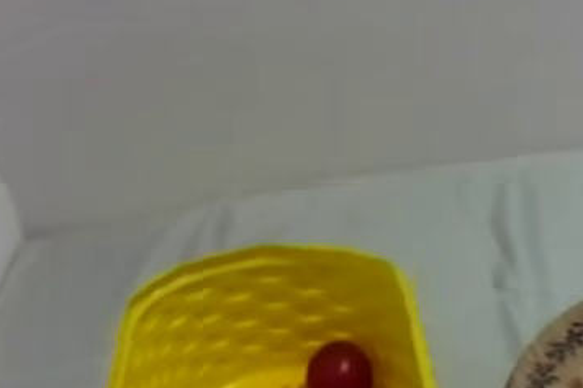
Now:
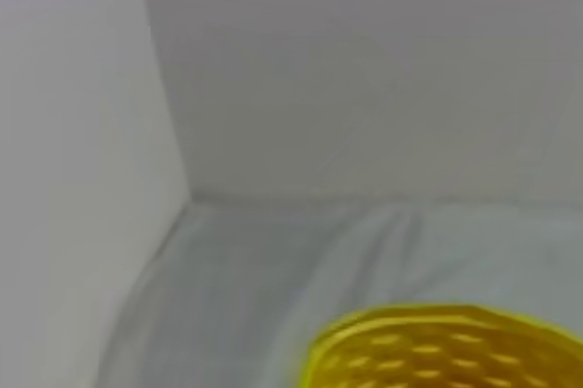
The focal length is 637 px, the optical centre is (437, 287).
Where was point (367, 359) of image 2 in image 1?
[185, 318]
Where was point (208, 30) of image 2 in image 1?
[16, 69]
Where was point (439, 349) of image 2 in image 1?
[249, 296]
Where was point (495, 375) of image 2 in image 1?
[306, 312]
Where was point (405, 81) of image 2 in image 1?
[194, 82]
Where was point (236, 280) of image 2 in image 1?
[72, 297]
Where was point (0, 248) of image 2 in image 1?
out of view
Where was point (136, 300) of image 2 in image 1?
out of view
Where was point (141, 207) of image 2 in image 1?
out of view
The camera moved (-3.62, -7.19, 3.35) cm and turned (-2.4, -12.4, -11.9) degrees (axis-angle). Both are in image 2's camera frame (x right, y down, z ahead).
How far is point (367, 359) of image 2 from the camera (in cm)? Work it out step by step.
Same point in image 1: (185, 318)
Lens distortion: too large to triangulate
Estimated depth: about 41.6 cm
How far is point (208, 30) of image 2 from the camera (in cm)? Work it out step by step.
Same point in image 1: (16, 69)
Lens distortion: too large to triangulate
Estimated depth: about 55.2 cm
